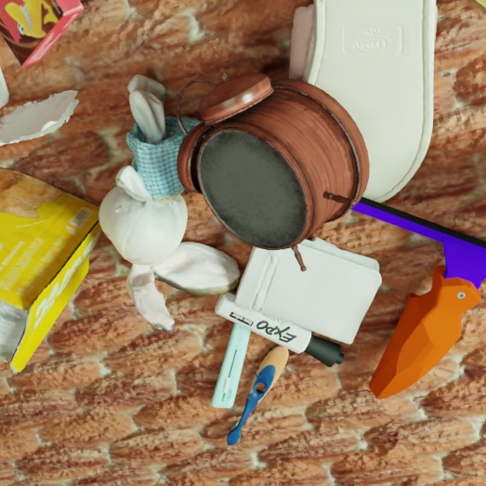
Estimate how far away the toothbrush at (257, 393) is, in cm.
82.6
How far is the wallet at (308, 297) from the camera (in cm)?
74.7
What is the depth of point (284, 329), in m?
0.763
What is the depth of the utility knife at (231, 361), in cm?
81.1
